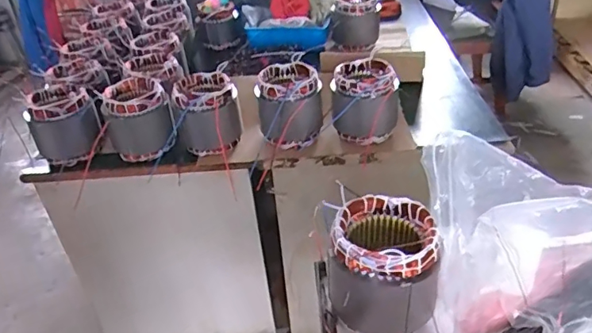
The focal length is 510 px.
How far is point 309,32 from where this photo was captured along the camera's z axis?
68.96 inches

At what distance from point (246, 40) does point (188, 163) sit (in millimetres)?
732

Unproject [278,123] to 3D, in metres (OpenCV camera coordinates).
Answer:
(-0.043, -0.104, 1.235)

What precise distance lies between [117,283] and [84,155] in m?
0.467

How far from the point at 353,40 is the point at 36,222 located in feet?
5.698

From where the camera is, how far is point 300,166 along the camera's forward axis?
128.5 centimetres

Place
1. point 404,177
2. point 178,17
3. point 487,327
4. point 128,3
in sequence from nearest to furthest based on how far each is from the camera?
point 487,327, point 404,177, point 178,17, point 128,3

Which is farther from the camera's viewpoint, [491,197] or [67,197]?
[67,197]

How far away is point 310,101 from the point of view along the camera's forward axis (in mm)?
1230

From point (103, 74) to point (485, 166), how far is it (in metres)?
1.127

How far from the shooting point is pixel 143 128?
126.1 cm

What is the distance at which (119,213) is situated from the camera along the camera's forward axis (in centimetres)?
141.1

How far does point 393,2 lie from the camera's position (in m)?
2.166

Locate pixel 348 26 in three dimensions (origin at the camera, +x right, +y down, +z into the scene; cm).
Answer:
(18.1, -48.1, 176.3)

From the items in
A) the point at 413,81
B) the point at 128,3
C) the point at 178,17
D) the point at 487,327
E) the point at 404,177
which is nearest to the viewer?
the point at 487,327

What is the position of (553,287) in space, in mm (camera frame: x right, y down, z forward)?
(382, 179, 762)

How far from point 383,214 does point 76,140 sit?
2.968 ft

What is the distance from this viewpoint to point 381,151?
1.286 m

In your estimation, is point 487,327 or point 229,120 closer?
point 487,327

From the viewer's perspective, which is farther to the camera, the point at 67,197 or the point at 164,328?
the point at 164,328

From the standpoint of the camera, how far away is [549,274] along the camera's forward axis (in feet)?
2.539

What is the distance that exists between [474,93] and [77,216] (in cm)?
118.8

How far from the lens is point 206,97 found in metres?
1.216
